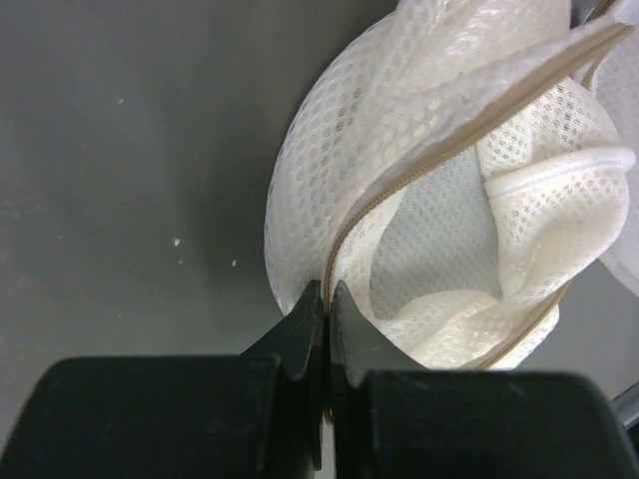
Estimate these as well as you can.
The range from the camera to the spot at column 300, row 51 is 0.131 m.
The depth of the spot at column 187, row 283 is 0.135 m.
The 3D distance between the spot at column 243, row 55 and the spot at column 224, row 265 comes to 0.071 m.
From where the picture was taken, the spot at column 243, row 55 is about 0.124 m away.
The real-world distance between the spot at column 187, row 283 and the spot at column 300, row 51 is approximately 0.088 m.
